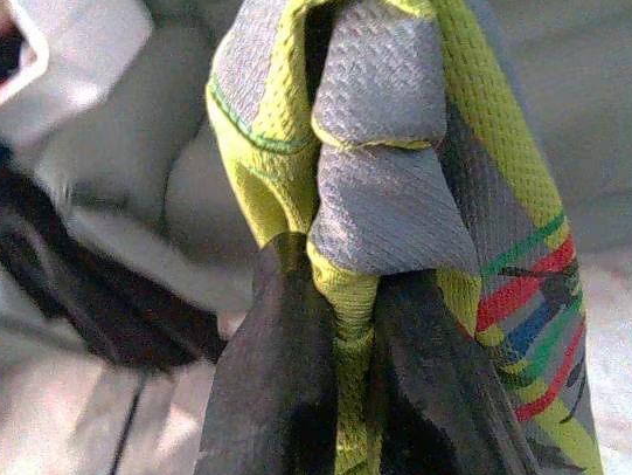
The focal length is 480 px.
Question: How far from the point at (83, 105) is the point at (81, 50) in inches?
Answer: 3.9

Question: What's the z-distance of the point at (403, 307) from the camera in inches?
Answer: 2.6

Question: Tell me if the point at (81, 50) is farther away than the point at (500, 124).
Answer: Yes.

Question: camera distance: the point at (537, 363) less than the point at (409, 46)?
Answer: No.

